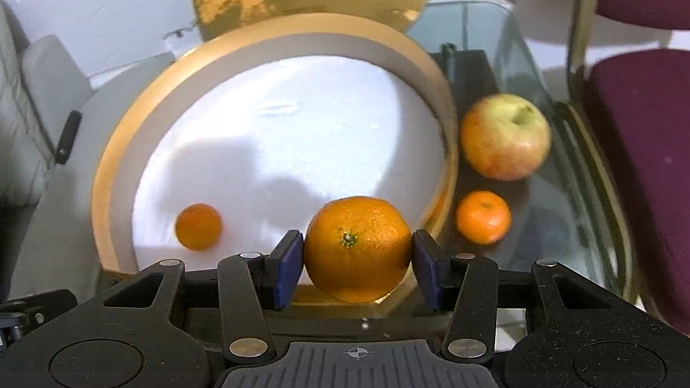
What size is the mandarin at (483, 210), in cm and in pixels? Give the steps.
True size: about 4.5 cm
Endpoints: (483, 190), (483, 245)
Size in pixels = 245 - 190 = 55 px
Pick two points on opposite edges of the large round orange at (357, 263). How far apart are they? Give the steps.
True size: about 4.2 cm
Endpoints: (357, 196), (357, 303)
Size in pixels = 303 - 196 = 107 px
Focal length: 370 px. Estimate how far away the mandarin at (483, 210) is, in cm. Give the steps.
Depth = focal length * true size / size in pixels = 370 * 4.5 / 55 = 30.3 cm
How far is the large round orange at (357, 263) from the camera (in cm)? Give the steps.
Depth = focal length * true size / size in pixels = 370 * 4.2 / 107 = 14.5 cm
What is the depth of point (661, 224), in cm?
28.0
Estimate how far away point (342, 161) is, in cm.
36.3
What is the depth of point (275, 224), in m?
0.333
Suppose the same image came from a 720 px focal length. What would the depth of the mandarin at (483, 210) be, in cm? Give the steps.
Depth = focal length * true size / size in pixels = 720 * 4.5 / 55 = 58.9 cm
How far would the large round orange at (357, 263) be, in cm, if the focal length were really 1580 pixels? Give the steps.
Depth = focal length * true size / size in pixels = 1580 * 4.2 / 107 = 62.0 cm
